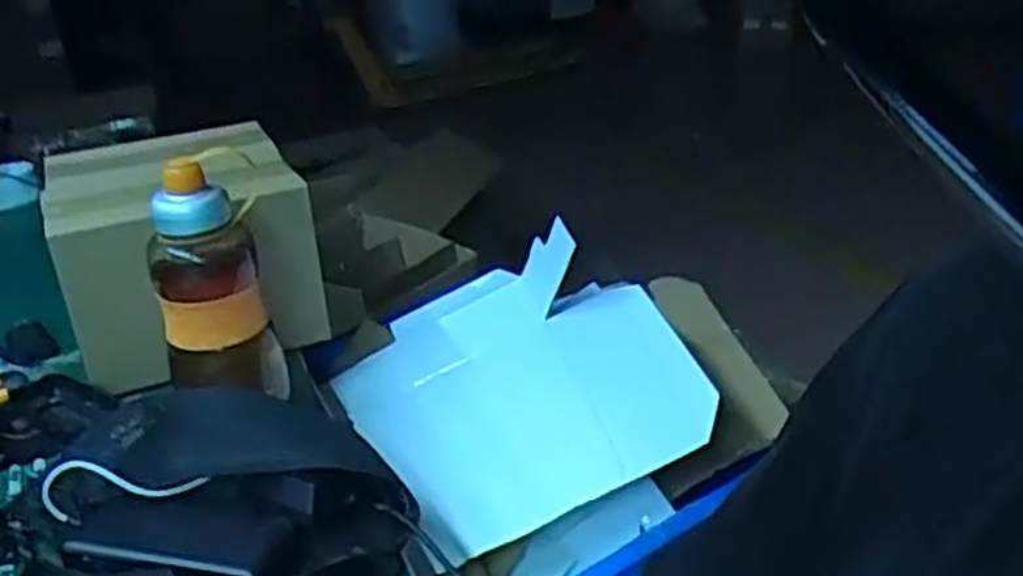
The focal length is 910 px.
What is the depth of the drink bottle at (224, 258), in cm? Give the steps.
Edge pixels: (190, 154), (229, 386)
Physical span ~ 19.1 cm
Apparent span = sqrt((229 - 190)**2 + (386 - 154)**2) = 235 px
Depth = focal length * physical span / apparent span = 910 * 19.1 / 235 = 74.0 cm
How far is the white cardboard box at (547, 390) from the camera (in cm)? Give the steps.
Edge pixels: (398, 478), (660, 311)
Physical span ~ 32.0 cm
Apparent span = sqrt((660 - 398)**2 + (478 - 311)**2) = 311 px
Depth = focal length * physical span / apparent span = 910 * 32.0 / 311 = 93.6 cm
